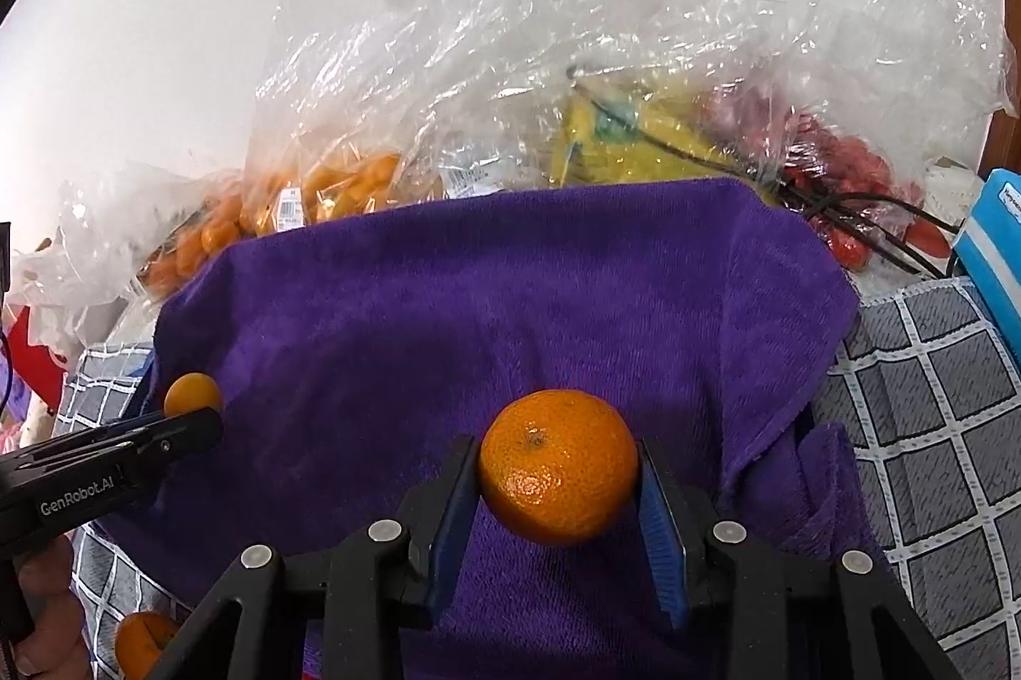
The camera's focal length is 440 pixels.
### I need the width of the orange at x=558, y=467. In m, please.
0.039 m

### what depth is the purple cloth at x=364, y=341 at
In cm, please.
20.3 cm

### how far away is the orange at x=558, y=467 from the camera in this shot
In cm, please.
9.7 cm

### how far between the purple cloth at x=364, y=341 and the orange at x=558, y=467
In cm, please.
14.5 cm

